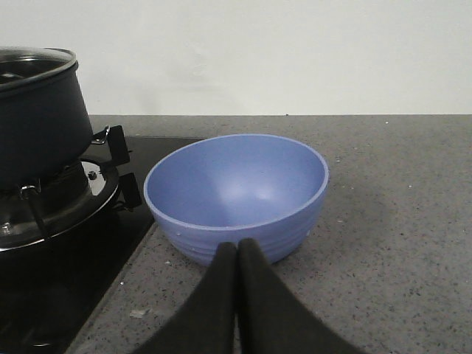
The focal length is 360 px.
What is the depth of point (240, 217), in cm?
34.6
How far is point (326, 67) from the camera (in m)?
0.544
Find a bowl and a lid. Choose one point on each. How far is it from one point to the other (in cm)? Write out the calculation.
Bowl: pixel (231, 188), depth ≈ 36.3 cm
Lid: pixel (23, 64), depth ≈ 39.2 cm
Gap in the image plane ≈ 26.0 cm
Depth gap = 39.2 - 36.3 = 2.9 cm
Straight-line distance = √(gap in the image plane² + depth gap²) = √(26.0² + 2.9²) = 26.2 cm
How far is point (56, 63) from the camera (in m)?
0.377
